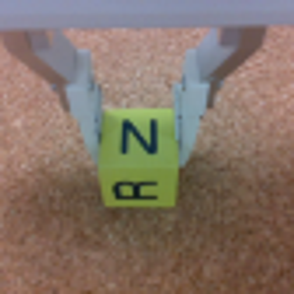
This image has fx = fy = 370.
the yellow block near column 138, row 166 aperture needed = 3 cm.
